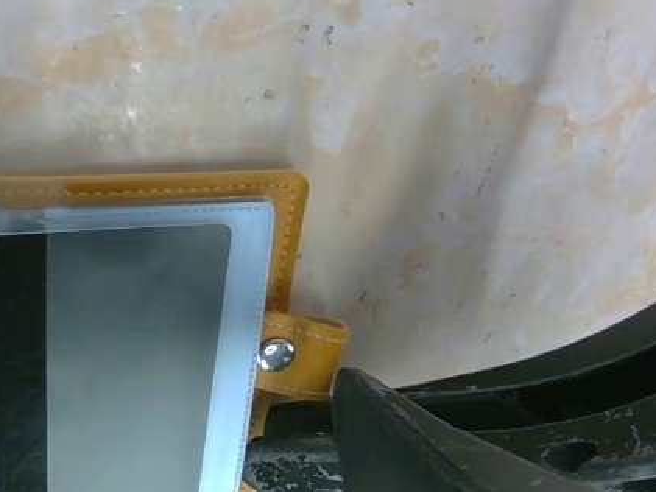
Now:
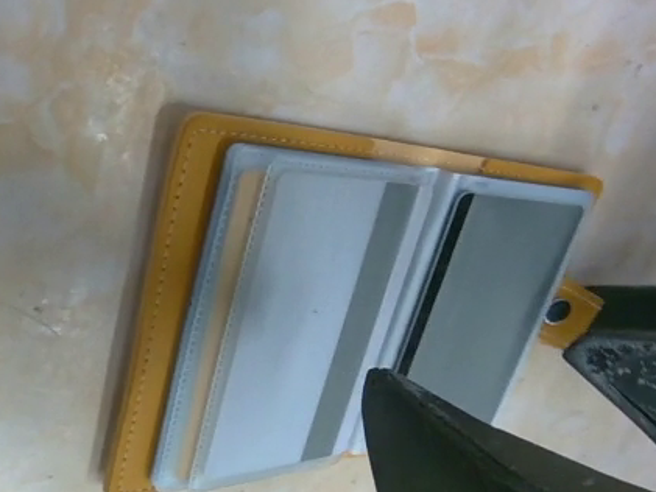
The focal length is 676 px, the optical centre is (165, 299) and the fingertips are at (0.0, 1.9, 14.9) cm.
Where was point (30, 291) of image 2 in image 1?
out of view
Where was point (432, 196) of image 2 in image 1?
out of view
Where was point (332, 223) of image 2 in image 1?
out of view
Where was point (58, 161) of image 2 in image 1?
out of view
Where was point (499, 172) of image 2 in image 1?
[100, 193]
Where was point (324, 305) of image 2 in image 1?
out of view
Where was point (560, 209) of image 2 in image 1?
[198, 232]
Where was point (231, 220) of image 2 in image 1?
out of view
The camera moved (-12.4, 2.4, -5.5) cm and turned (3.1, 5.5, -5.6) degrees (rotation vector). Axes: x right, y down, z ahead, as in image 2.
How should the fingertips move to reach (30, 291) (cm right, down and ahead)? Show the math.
Same point in image 1: out of view, so can't triangulate
Depth: about 15.2 cm
Right of the camera = (x - centre x) * depth / focal length = (30 - 165) * 15.2 / 676 = -3.0 cm
Down from the camera = (y - centre y) * depth / focal length = (291 - 299) * 15.2 / 676 = -0.2 cm
Offset = (right, down, depth) - fingertips = (-3.0, -0.2, 15.2) - (0.0, 1.9, 14.9) = (-3.0, -2.1, 0.3) cm
Between the fingers? no
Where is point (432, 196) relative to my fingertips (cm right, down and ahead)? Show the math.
Same point in image 1: out of view, so can't triangulate
Depth: about 18.6 cm
Right of the camera = (x - centre x) * depth / focal length = (432 - 165) * 18.6 / 676 = 7.3 cm
Down from the camera = (y - centre y) * depth / focal length = (196 - 299) * 18.6 / 676 = -2.8 cm
Offset = (right, down, depth) - fingertips = (7.3, -2.8, 18.6) - (0.0, 1.9, 14.9) = (7.3, -4.7, 3.7) cm
Between the fingers? no
